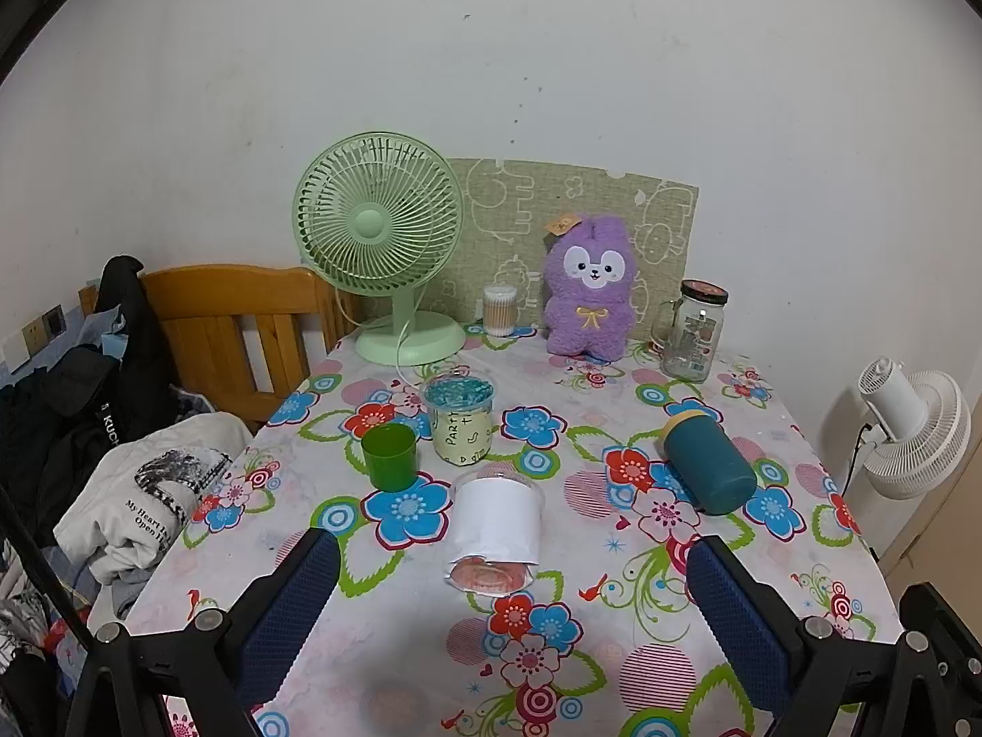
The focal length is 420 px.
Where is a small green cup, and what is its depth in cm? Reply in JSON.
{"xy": [389, 457], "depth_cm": 39.2}
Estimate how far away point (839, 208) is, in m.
0.521
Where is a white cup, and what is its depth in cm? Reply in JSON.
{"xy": [496, 523], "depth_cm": 28.3}
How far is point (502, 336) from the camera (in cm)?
68.8
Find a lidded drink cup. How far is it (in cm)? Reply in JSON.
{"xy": [460, 419], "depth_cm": 38.9}
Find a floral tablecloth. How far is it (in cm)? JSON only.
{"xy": [642, 672], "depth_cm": 24.3}
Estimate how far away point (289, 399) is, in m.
0.506
